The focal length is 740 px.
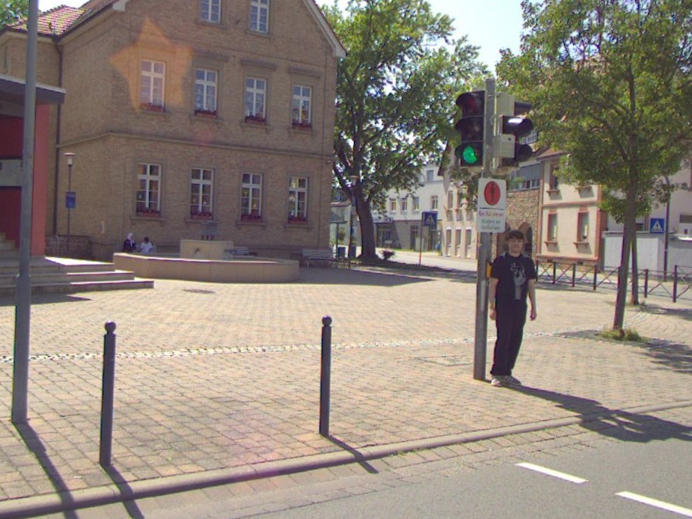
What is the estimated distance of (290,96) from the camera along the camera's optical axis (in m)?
37.3

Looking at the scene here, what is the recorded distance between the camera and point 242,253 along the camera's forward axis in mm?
26713

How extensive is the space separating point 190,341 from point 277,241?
79.8 ft

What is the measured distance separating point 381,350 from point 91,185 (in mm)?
22920

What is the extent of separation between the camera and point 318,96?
34.6 meters

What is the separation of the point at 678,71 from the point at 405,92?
27290 millimetres

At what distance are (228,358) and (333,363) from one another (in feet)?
4.05

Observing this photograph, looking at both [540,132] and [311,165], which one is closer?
[540,132]

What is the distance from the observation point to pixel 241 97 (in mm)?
31919

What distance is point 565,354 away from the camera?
1069 cm

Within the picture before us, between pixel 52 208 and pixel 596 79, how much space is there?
26860 mm

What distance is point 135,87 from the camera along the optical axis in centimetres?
3522

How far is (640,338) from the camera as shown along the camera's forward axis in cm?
1308

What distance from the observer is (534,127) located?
46.1ft

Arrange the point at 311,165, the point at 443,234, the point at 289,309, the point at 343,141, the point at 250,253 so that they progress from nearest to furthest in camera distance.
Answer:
the point at 289,309
the point at 250,253
the point at 311,165
the point at 343,141
the point at 443,234

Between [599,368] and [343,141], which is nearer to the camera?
[599,368]

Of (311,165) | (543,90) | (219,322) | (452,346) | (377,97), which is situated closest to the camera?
(452,346)

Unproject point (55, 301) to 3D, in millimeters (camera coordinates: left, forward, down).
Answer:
(4966, 12045, 711)

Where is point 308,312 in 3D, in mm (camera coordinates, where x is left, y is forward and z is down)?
(715, 13497, 920)

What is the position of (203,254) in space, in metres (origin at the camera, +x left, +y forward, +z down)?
(4.15, 21.09, -0.12)

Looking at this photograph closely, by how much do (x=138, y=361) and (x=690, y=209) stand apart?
44.9 metres

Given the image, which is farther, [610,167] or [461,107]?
[610,167]

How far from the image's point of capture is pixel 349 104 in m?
41.2
